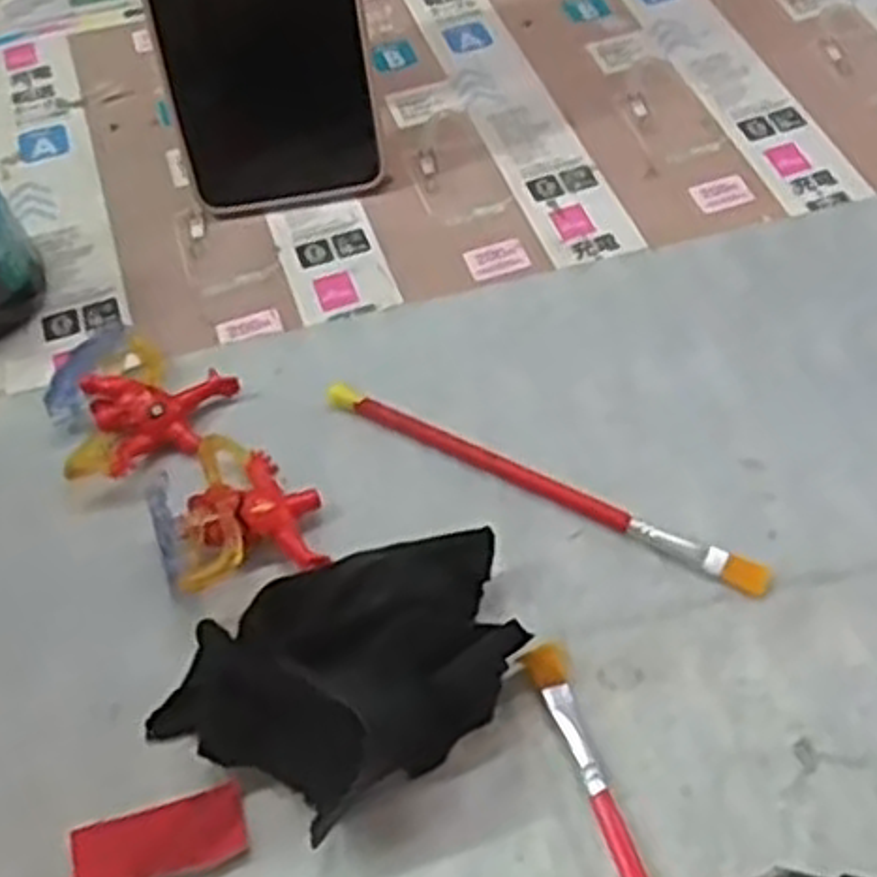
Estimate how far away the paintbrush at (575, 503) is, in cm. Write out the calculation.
Opposite edges: (329, 387), (772, 587)
True size across the view: about 15.5 cm
Apparent size = sqrt((772 - 329)^2 + (587 - 387)^2) = 486 px
Focal length: about 1140 px
Distance = focal length * true size / apparent size = 1140 * 15.5 / 486 = 36.4 cm
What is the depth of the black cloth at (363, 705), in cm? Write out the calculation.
Opposite edges: (160, 740), (488, 527)
True size across the view: about 10.8 cm
Apparent size = sqrt((488 - 160)^2 + (740 - 527)^2) = 391 px
Distance = focal length * true size / apparent size = 1140 * 10.8 / 391 = 31.5 cm
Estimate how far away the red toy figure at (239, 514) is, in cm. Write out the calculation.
Opposite edges: (150, 507), (322, 507)
True size across the view: about 5.3 cm
Apparent size = 322 - 150 = 172 px
Distance = focal length * true size / apparent size = 1140 * 5.3 / 172 = 35.1 cm
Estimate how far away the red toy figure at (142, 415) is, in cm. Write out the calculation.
Opposite edges: (77, 390), (240, 390)
True size across the view: about 5.4 cm
Apparent size = 240 - 77 = 163 px
Distance = focal length * true size / apparent size = 1140 * 5.4 / 163 = 37.8 cm
